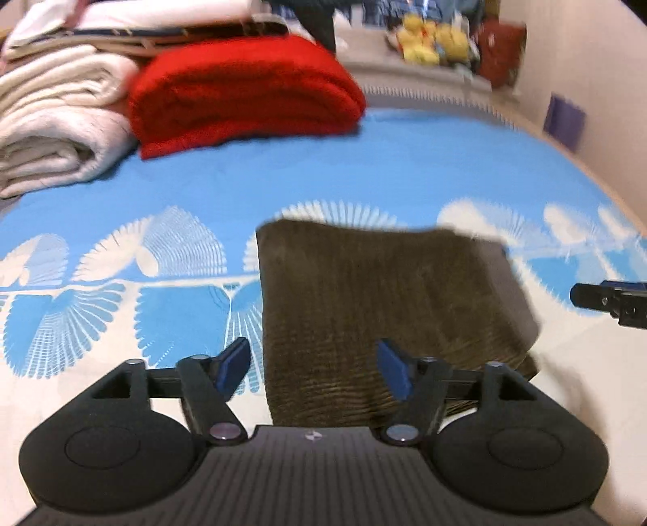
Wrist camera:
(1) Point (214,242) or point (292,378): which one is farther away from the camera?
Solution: Point (214,242).
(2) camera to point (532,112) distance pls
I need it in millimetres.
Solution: 1063 millimeters.
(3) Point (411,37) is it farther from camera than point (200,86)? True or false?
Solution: True.
